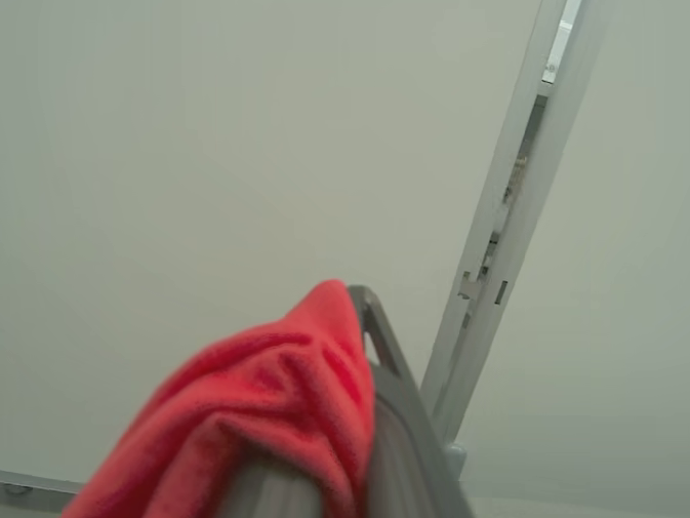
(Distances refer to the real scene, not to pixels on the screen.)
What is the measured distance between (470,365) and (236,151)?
43.6 cm

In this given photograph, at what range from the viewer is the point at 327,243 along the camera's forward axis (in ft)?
2.125

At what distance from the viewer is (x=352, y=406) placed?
0.079 m

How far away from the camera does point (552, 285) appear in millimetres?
699

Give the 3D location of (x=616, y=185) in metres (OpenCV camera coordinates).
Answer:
(0.356, -0.096, 0.665)

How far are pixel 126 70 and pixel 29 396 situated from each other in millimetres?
449

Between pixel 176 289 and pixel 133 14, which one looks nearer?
pixel 133 14

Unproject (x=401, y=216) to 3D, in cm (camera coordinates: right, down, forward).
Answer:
(7.2, -5.4, 65.0)

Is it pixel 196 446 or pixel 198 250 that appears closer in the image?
pixel 196 446

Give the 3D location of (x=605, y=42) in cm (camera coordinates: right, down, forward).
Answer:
(31.6, -26.2, 61.1)

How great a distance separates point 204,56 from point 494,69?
345 mm

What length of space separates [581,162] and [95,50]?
60.3 cm

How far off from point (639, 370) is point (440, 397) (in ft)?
0.985

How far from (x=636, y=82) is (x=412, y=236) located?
0.335m

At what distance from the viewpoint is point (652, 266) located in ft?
2.307

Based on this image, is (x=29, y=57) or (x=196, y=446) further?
(x=29, y=57)

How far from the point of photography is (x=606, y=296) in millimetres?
711

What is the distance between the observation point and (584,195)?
665 mm

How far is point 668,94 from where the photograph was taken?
2.089ft

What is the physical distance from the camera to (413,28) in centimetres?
58.5

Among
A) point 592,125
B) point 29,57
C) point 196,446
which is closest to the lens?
point 196,446

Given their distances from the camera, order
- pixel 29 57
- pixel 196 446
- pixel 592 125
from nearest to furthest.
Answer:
1. pixel 196 446
2. pixel 29 57
3. pixel 592 125

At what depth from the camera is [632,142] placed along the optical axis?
651 millimetres
